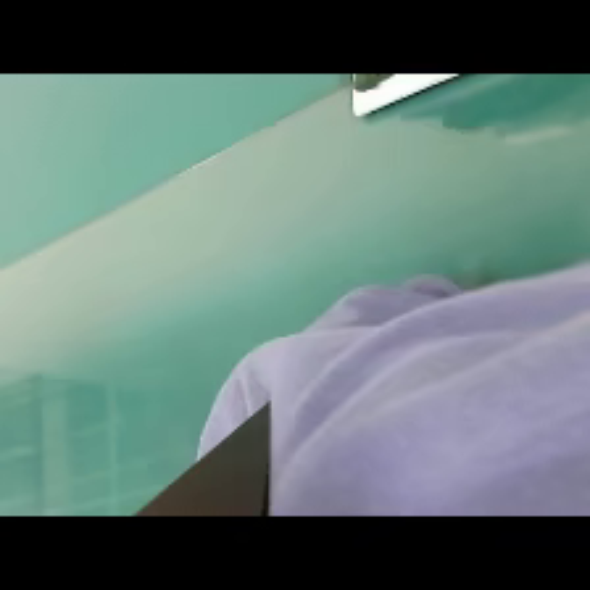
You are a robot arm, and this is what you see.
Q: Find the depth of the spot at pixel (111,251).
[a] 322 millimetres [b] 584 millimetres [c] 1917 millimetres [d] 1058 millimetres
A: b
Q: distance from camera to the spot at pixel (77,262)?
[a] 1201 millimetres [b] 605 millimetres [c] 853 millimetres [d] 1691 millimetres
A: b
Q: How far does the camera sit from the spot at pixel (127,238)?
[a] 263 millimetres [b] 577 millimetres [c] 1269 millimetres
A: b
